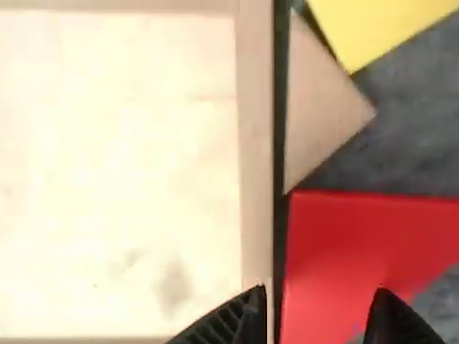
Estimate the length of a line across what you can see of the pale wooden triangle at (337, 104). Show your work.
Physical size ≈ 2.4 cm
Opposite edges: (289, 102), (373, 106)
Size in pixels = √((373 − 289)² + (106 − 102)²) = 84 px
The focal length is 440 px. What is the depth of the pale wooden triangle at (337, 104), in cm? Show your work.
Distance = focal length × physical size / size in pixels = 440 × 2.4 / 84 = 12.6 cm
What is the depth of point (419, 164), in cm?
13.7
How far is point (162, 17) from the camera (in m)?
0.117
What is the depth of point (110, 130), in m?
0.128
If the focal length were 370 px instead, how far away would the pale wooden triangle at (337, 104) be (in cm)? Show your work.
Distance = focal length × physical size / size in pixels = 370 × 2.4 / 84 = 10.6 cm
